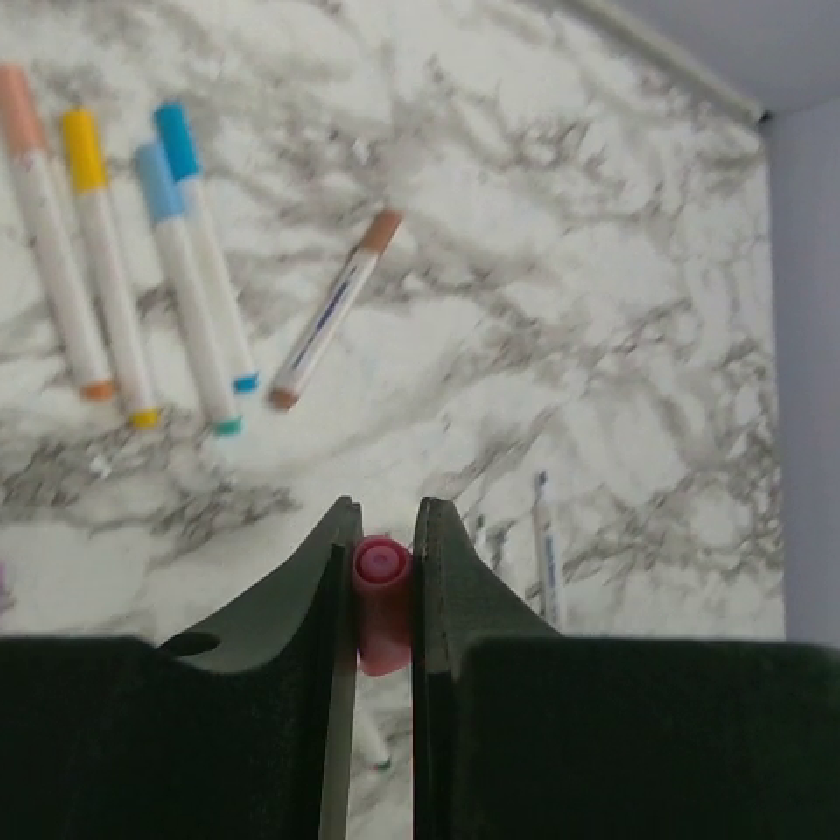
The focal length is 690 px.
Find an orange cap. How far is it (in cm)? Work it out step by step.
Pixel: (25, 135)
Edge pixels: (1, 64), (29, 149)
Size in pixels = √((29 - 1)² + (149 - 64)²) = 89 px
True size ≈ 3.0 cm
Distance from the camera = focal length × true size / size in pixels = 690 × 3.0 / 89 = 23.3 cm
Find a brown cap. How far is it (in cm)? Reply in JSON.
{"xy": [378, 235], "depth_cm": 35.3}
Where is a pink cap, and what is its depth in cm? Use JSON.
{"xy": [382, 560], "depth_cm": 12.2}
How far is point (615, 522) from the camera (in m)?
0.495
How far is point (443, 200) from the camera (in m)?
0.393
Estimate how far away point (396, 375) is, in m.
0.366
